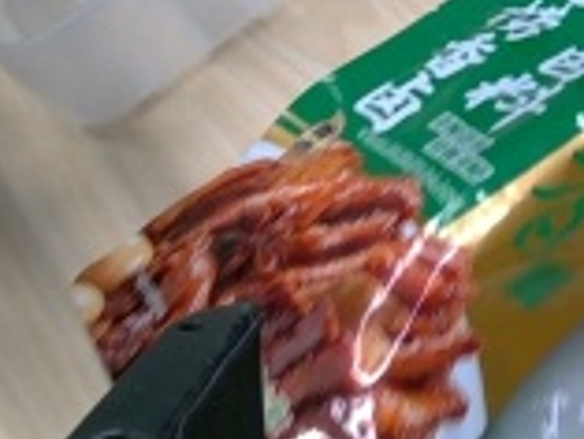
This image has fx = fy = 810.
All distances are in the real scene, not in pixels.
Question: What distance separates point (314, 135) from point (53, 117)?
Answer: Point (314, 135) and point (53, 117) sit about 12.4 cm from each other.

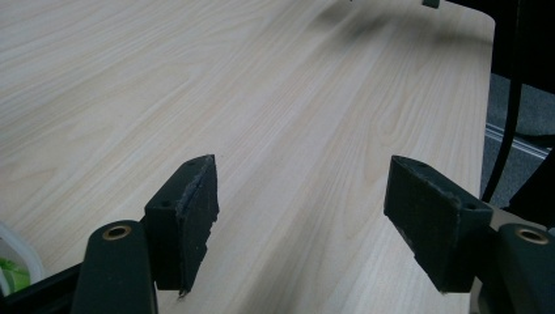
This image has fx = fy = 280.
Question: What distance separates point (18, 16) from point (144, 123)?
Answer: Point (18, 16) and point (144, 123) sit about 19.0 cm from each other.

